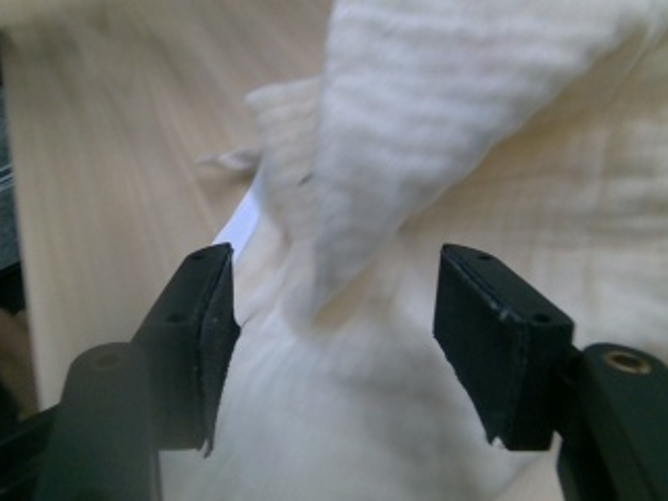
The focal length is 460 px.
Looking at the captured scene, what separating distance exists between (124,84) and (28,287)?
0.130 meters

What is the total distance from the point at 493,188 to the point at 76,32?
287mm

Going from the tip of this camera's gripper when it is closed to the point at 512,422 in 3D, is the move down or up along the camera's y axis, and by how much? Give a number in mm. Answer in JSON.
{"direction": "down", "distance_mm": 21}

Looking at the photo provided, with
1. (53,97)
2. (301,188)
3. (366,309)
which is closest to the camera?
(366,309)

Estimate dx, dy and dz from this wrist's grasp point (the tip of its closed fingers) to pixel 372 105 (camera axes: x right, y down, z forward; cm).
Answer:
(1.2, -5.0, 2.5)

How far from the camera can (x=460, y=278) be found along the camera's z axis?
9.1 cm

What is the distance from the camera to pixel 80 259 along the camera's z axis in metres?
0.190

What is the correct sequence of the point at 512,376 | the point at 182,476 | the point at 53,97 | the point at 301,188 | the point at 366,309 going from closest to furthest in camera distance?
the point at 512,376
the point at 182,476
the point at 366,309
the point at 301,188
the point at 53,97

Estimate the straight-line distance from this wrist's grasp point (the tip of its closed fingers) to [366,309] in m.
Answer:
0.055

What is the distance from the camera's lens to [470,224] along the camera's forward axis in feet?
0.583

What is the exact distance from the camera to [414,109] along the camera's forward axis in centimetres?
13.5

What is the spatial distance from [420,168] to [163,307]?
0.263 feet

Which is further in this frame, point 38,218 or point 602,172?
point 38,218

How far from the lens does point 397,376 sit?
15.1 centimetres

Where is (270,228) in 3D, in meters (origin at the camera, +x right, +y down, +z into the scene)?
(-0.027, -0.009, 0.187)

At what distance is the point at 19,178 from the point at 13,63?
0.115 m

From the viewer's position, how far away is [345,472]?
0.138 metres

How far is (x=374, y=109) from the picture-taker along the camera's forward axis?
136 mm

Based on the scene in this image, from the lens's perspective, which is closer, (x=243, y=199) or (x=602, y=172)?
(x=602, y=172)

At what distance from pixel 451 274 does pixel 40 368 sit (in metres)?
0.160

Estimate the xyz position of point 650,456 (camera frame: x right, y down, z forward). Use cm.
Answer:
(3.5, 2.3, 5.4)

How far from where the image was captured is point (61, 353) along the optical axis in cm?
16.8

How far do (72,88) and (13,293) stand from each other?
202mm

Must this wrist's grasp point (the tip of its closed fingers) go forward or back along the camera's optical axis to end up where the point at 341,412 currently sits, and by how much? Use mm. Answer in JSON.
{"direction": "forward", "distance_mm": 34}

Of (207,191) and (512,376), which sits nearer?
(512,376)

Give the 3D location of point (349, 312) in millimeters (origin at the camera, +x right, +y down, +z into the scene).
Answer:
(5, 22, 165)

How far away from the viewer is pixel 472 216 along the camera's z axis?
179 millimetres
